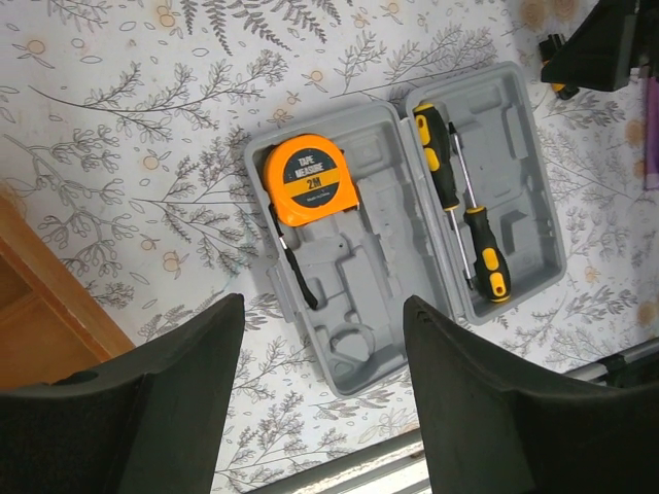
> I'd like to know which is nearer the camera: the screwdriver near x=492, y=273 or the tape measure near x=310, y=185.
The tape measure, I think.
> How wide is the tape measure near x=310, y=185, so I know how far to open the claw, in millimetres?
It's about 58 millimetres across.
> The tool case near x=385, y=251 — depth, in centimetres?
Depth: 31 centimetres.
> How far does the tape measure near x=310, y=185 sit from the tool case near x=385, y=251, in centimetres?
8 centimetres
